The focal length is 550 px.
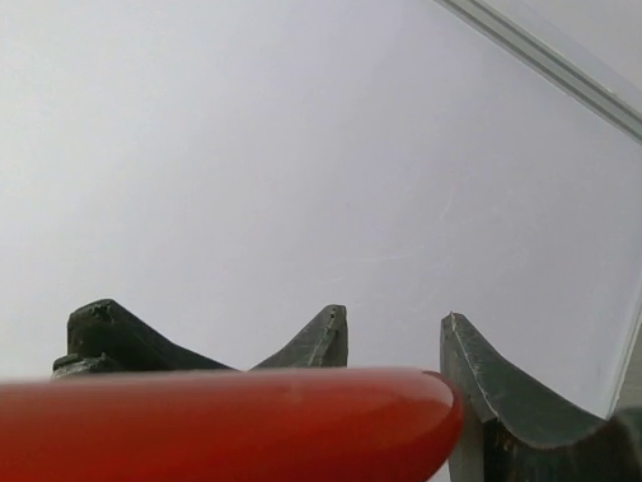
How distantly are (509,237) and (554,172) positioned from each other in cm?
14.1

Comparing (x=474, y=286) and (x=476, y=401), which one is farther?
(x=474, y=286)

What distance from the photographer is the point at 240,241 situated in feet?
2.279

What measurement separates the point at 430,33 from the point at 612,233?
41.7 centimetres

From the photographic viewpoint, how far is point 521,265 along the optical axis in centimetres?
76.0

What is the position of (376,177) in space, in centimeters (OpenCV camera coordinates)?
(7.8, -8.6, 75.2)

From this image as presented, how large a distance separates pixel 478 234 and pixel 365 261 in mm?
173

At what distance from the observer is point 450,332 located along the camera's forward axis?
120mm

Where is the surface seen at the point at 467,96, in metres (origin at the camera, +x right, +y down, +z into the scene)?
(0.221, -0.218, 0.813)

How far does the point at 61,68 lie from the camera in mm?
706

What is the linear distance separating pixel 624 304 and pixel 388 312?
0.379 m

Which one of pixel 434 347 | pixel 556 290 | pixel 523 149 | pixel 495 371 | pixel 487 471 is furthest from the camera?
pixel 523 149

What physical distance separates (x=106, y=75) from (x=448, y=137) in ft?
1.475

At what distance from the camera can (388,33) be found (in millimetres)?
814

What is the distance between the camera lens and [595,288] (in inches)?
30.46

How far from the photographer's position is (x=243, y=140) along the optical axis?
0.728 m

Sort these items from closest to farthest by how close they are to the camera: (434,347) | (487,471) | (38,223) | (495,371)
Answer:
(487,471) → (495,371) → (38,223) → (434,347)

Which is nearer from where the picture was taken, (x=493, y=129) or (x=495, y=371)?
(x=495, y=371)

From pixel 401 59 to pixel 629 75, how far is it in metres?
0.359

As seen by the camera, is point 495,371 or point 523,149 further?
point 523,149

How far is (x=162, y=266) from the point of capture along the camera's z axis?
2.193 ft

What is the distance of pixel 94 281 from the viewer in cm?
65.1

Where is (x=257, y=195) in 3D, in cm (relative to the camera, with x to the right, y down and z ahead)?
(-7.7, -5.7, 71.4)
